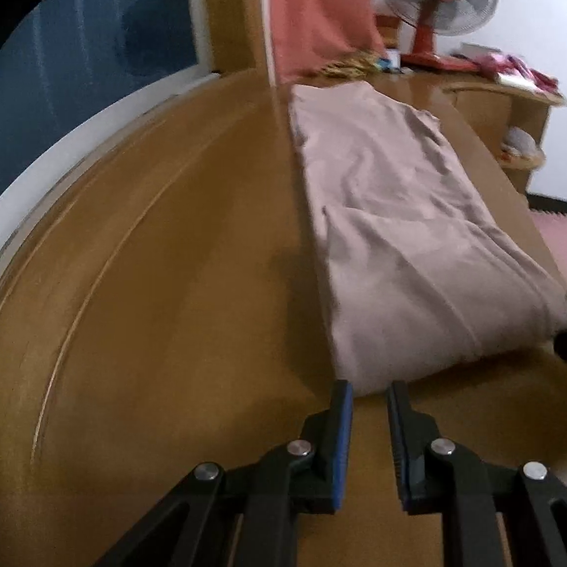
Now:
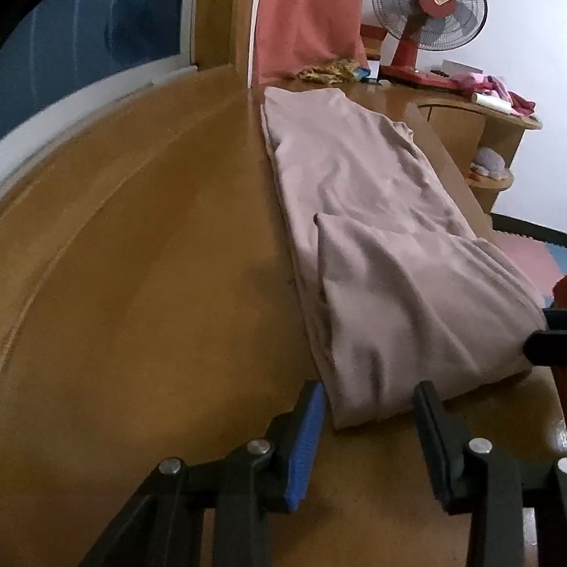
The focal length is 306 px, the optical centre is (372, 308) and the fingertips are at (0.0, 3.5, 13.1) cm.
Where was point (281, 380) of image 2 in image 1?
[316, 371]
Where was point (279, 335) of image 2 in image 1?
[312, 328]
